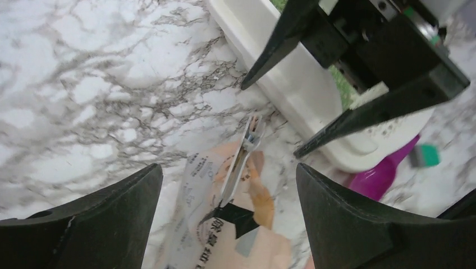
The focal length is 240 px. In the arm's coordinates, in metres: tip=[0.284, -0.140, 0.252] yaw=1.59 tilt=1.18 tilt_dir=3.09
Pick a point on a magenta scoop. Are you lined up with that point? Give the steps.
Magenta scoop: pixel (372, 181)
Going straight down, the gripper lands at: (213, 187)
Gap right in the image ~ 0.261 m
Gap up in the image ~ 0.020 m
Image right, in the arm's axes = (cos(yaw), sin(yaw)) = (cos(1.59), sin(1.59)) = (-0.019, 1.000)
Image up, in the arm's axes = (-sin(yaw), cos(yaw)) = (-1.000, -0.019)
Move = gap right * image right + gap up * image up = 0.261 * (-0.019, 1.000) + 0.020 * (-1.000, -0.019) = (-0.025, 0.261) m
New position = tip + move = (0.284, -0.140) + (-0.025, 0.261) = (0.259, 0.121) m
Distance to move = sqrt((-0.025)**2 + 0.261**2) = 0.262 m
Lined up (within 0.02 m)? 0.262 >= 0.02, so no
